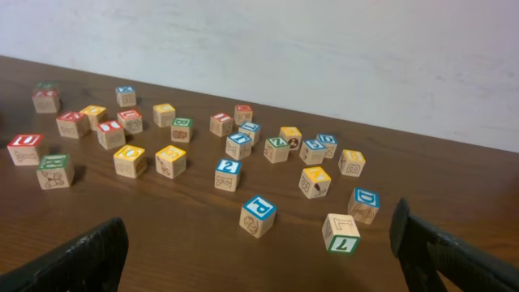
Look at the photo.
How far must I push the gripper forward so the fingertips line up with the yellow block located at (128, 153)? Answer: Approx. 0.237 m.
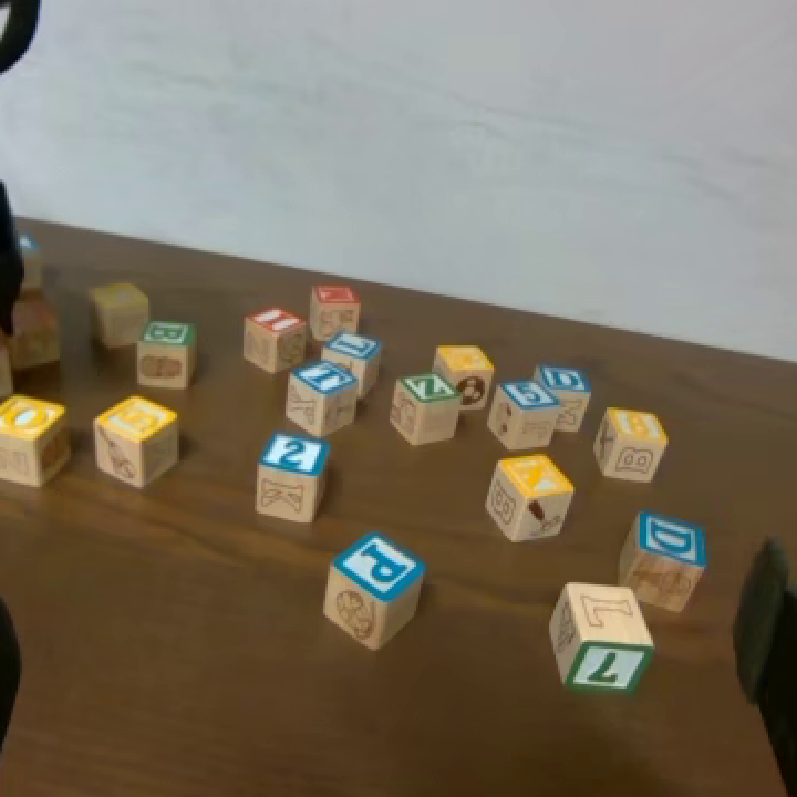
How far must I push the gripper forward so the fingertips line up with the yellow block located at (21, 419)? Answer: Approx. 0.237 m.
